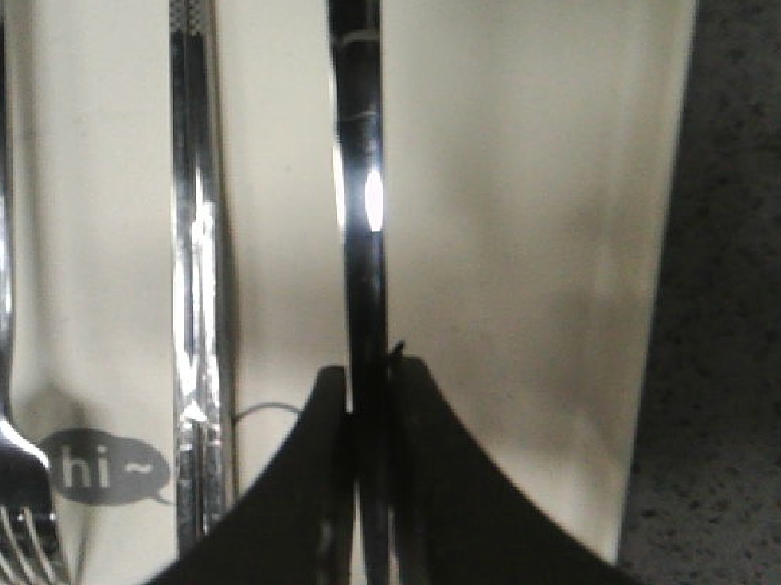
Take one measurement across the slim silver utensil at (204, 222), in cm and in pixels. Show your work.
Actual size ~ 1.1 cm
Edge pixels: (173, 222), (222, 222)
Apparent size = 222 - 173 = 49 px
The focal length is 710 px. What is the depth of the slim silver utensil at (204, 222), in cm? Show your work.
Depth = focal length * actual size / apparent size = 710 * 1.1 / 49 = 15.9 cm
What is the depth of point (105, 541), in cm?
16.8
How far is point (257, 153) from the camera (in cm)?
15.4
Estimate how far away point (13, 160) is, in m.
0.16
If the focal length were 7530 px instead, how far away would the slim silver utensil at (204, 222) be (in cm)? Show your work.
Depth = focal length * actual size / apparent size = 7530 * 1.1 / 49 = 169.0 cm
